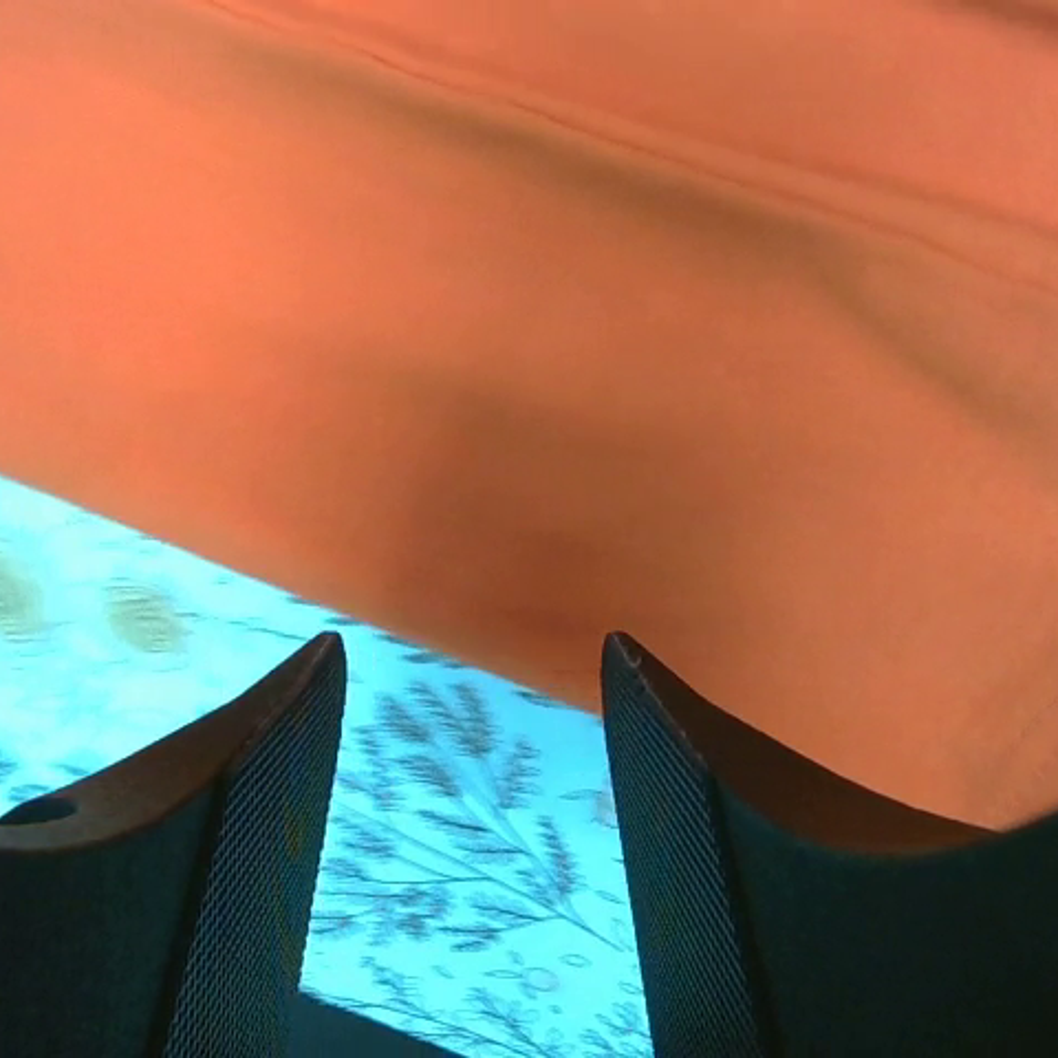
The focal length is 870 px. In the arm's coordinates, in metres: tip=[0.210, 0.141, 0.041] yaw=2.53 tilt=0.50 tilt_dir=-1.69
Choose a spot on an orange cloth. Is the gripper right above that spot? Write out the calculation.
Orange cloth: pixel (730, 331)
Spot straight below the gripper: (509, 573)
Gap right in the picture ~ 0.037 m
Gap up in the picture ~ 0.049 m
Picture right, in the arm's axes = (cos(yaw), sin(yaw)) = (cos(2.53), sin(2.53)) = (-0.819, 0.574)
Picture up, in the arm's axes = (-sin(yaw), cos(yaw)) = (-0.574, -0.819)
Move = gap right * picture right + gap up * picture up = 0.037 * (-0.819, 0.574) + 0.049 * (-0.574, -0.819) = (-0.058, -0.019) m
Target = tip + move = (0.210, 0.141) + (-0.058, -0.019) = (0.152, 0.122) m
Distance to move = sqrt((-0.058)**2 + (-0.019)**2) = 0.061 m
Lined up (within 0.02 m)? 0.061 >= 0.02, so no
